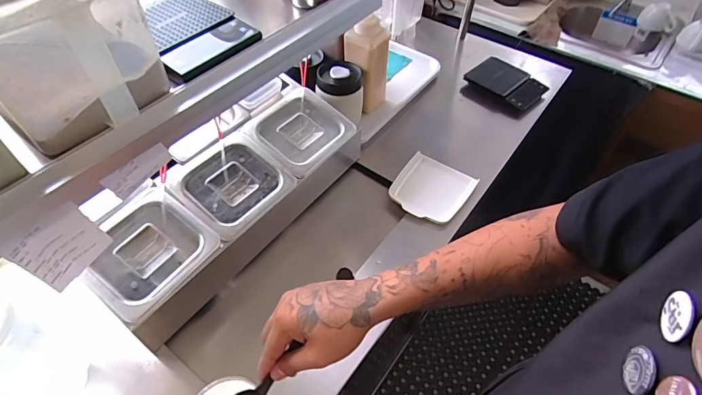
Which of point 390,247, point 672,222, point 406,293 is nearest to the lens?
point 672,222

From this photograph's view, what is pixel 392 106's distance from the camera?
102.8 centimetres

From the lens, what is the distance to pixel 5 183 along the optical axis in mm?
394

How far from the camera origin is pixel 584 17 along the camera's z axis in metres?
1.35

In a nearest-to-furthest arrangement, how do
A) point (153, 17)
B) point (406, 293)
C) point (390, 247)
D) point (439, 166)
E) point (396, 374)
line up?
point (406, 293), point (153, 17), point (396, 374), point (390, 247), point (439, 166)

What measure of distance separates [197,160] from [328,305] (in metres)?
0.47

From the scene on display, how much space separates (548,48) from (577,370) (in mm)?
1127

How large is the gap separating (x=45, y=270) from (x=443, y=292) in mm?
409

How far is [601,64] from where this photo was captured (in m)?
1.15

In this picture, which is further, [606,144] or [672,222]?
[606,144]

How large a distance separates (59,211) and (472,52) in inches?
43.22

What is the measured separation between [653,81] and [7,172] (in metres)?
1.39

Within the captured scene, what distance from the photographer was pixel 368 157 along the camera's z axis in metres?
0.94

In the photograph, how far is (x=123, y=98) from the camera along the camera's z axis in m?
0.42

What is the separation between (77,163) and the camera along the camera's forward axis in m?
0.42

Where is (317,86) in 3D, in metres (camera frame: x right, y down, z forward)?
(-0.071, -0.236, 0.878)

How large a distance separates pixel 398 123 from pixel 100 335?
0.77m

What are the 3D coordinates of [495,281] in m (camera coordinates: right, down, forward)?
(0.145, 0.084, 0.412)

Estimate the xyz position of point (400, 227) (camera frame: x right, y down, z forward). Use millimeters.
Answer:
(96, 57, 804)

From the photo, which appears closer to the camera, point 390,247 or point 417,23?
point 390,247

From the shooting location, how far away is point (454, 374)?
61.9 centimetres

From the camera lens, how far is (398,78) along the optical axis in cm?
109.0

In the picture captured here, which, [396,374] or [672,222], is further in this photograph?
[396,374]
